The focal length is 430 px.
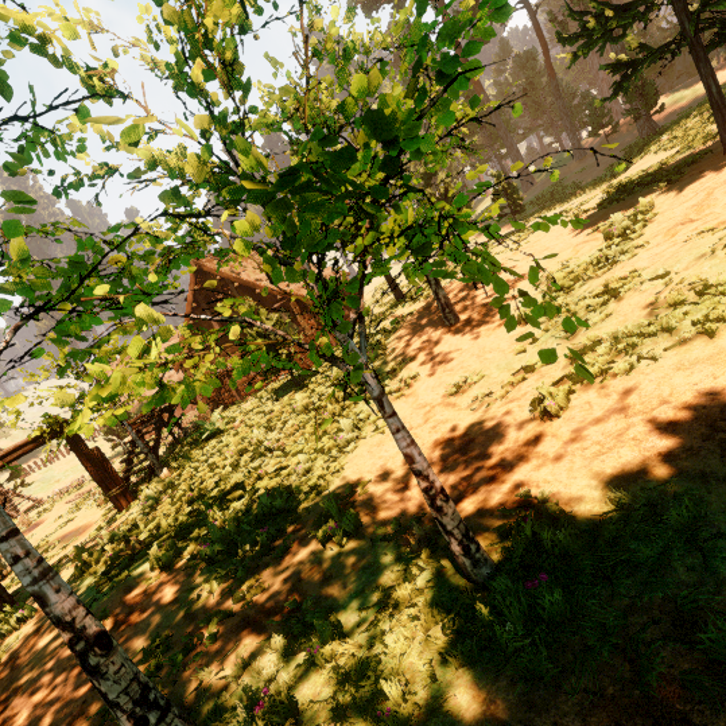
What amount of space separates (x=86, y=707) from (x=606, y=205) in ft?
53.6

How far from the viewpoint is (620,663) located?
108 inches

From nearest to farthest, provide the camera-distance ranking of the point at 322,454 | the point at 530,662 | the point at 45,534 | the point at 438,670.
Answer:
the point at 530,662 → the point at 438,670 → the point at 322,454 → the point at 45,534

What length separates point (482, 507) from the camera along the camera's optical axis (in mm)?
5011

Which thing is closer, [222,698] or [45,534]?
[222,698]

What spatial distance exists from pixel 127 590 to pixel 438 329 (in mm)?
9365

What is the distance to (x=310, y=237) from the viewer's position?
2.21 metres

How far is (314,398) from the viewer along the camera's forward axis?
1300cm

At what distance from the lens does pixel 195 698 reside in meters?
4.41

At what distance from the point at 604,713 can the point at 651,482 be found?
2.06 metres

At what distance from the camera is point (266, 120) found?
8.02m

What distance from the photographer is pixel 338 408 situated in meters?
10.8

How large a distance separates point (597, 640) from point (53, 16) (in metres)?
5.81

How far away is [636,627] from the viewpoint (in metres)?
2.90

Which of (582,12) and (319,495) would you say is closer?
(319,495)

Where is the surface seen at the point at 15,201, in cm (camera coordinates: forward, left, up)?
(252, 205, 95)

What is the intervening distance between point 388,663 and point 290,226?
3620 millimetres

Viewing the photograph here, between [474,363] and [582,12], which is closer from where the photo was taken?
[474,363]

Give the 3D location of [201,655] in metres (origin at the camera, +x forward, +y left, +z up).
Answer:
(5.02, 1.94, -3.50)

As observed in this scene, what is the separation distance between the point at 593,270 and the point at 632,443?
640 centimetres

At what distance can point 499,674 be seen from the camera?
306cm

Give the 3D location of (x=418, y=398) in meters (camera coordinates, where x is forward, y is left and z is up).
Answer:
(9.66, -1.22, -0.79)

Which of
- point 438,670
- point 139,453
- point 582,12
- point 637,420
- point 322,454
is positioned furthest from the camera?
point 139,453
